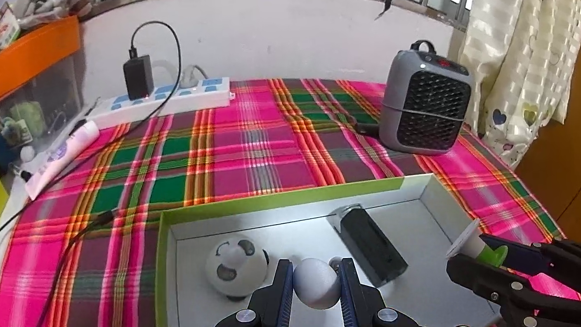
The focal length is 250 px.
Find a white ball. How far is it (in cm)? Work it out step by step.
Pixel: (315, 279)
Edges: (297, 265), (335, 303)
Size in pixels = sqrt((335 - 297)^2 + (303 - 265)^2) = 54 px
Physical size: about 2.4 cm
Distance from the camera = focal length * physical size / size in pixels = 250 * 2.4 / 54 = 11.1 cm
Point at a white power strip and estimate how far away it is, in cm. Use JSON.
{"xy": [210, 93], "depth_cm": 33.2}
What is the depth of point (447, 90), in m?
0.249
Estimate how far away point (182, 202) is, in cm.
21.1
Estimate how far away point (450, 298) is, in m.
0.175
